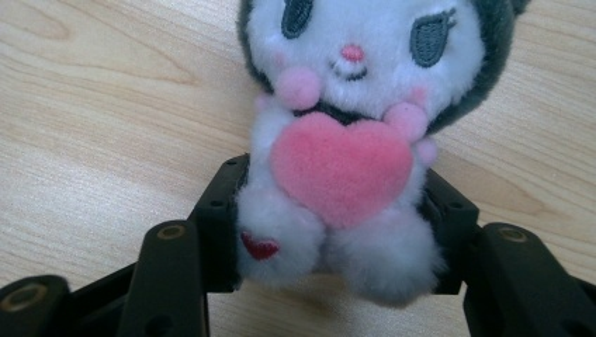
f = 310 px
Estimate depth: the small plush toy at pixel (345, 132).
Somewhere near 67 millimetres.
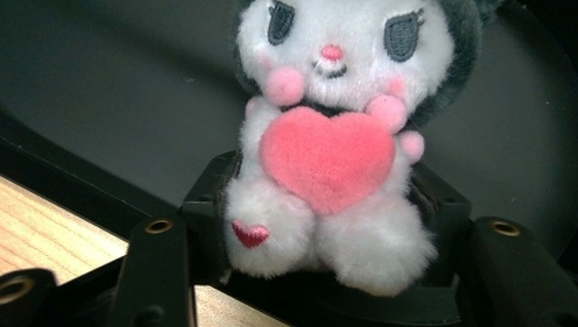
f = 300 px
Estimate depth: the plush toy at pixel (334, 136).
Somewhere near 66 millimetres.
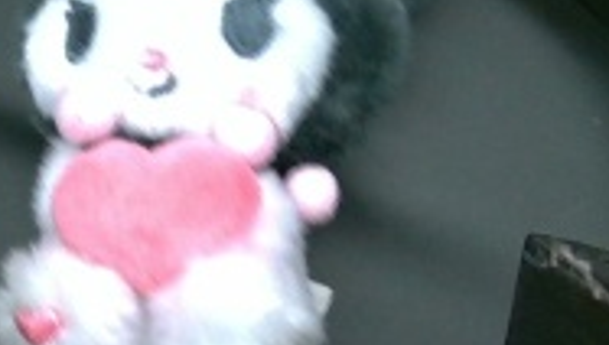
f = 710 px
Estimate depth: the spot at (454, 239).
Somewhere near 163 millimetres.
